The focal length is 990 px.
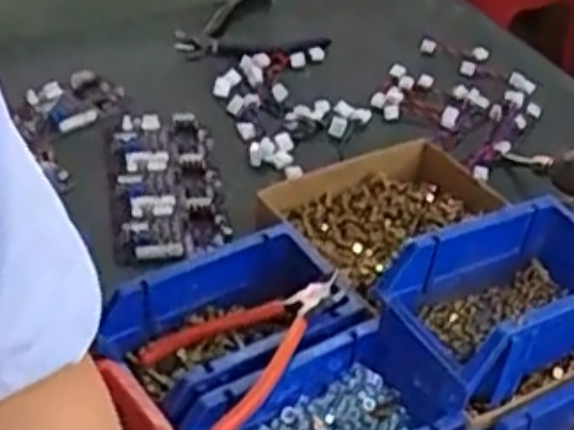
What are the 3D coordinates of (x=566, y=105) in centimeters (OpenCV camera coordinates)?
(29.3, -11.5, 101.8)

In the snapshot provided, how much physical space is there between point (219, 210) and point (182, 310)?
0.138m

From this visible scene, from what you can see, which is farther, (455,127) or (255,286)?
(455,127)

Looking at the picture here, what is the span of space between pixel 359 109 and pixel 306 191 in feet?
0.582

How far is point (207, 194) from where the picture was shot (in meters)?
0.865

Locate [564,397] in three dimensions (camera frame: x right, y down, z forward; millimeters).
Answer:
(182, 120, 641)

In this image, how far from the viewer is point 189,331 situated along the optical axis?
72.0cm

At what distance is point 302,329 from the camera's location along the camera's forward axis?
654 millimetres

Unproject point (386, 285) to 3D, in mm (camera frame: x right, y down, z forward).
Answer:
(67, 47, 666)

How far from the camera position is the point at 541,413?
0.627m

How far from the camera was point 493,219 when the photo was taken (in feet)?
2.314

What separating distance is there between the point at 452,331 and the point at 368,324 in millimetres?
58

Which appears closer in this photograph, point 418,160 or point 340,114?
point 418,160

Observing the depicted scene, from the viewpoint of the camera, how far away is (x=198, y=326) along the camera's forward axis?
72.1cm

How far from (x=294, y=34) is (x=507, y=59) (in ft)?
0.780

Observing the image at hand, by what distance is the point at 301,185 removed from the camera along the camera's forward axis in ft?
2.773

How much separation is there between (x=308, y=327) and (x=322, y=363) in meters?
0.040

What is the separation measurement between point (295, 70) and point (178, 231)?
277 millimetres

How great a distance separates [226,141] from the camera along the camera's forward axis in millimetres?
931

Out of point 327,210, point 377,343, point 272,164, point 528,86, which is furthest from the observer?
point 528,86

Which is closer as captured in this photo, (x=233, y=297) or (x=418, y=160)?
(x=233, y=297)

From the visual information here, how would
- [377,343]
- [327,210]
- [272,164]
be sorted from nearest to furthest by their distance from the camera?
[377,343] → [327,210] → [272,164]

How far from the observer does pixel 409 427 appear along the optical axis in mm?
654
